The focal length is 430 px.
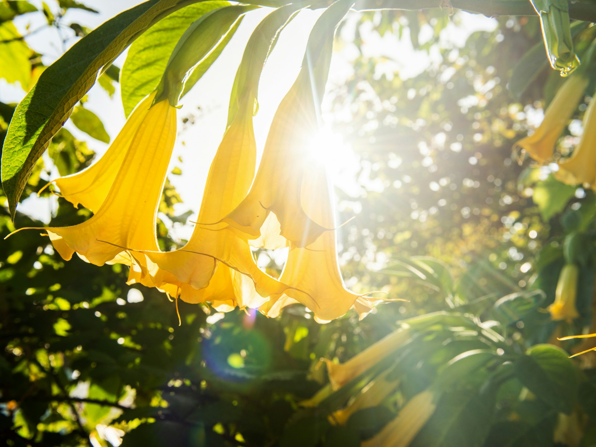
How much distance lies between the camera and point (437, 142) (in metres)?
3.14

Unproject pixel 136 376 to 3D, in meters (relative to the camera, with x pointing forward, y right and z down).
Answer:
(0.72, -0.27, 0.26)

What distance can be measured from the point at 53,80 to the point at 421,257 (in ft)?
3.54

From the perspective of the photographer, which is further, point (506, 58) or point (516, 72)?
point (506, 58)

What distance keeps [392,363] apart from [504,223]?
2.87m

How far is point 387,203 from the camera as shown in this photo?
241cm

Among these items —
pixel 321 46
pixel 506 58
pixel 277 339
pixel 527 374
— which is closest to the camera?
pixel 321 46

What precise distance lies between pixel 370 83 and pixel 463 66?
682 mm

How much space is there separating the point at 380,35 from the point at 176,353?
6.16 feet

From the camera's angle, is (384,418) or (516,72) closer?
(384,418)

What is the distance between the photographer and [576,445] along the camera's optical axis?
1097 mm

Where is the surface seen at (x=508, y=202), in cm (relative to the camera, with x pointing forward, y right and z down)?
(334, 164, -16)

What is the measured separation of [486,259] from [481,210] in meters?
1.57

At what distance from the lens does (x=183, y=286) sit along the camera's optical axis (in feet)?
1.26

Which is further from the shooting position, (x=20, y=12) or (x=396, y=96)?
(x=396, y=96)

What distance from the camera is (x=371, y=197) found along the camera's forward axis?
1.80 metres

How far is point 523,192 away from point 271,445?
9.33 feet

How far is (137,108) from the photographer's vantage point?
45 cm

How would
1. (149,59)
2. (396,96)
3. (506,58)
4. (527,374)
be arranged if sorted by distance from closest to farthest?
(149,59) < (527,374) < (506,58) < (396,96)

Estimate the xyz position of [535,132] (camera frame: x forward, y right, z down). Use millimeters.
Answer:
(1148, 635, -244)

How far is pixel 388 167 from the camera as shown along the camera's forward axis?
9.84ft

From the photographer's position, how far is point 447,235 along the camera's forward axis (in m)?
3.42

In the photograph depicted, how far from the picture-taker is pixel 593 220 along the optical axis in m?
1.47
